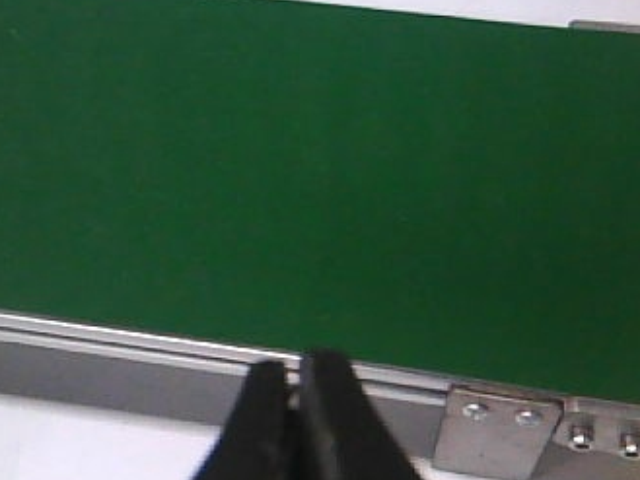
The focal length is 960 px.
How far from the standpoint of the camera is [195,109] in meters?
0.343

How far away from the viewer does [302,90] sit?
0.348 meters

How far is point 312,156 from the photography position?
333 millimetres

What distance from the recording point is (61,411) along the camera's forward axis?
1.173 ft

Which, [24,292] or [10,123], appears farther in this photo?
[10,123]

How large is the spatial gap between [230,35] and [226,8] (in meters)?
0.014

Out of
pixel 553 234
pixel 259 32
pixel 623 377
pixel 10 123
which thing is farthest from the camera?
pixel 259 32

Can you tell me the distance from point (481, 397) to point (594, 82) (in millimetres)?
130

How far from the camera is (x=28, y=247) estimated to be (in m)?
0.314

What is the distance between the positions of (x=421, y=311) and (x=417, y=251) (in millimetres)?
22

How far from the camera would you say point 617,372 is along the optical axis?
0.959ft

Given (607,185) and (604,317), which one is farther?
(607,185)

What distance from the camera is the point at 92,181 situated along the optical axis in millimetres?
327

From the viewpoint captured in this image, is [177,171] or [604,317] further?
[177,171]

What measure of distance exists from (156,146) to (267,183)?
43mm

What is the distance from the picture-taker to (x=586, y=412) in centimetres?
28.6

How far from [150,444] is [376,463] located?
277mm

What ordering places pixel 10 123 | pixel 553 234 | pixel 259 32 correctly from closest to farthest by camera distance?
pixel 553 234, pixel 10 123, pixel 259 32

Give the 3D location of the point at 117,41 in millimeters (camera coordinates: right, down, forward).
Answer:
(-77, -76, 359)

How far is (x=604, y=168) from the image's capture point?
33.1 cm

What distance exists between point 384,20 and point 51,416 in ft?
0.637

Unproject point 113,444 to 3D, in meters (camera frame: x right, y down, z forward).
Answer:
(-0.075, 0.073, 0.351)

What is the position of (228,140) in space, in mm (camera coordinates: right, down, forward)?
(-32, -35, 336)
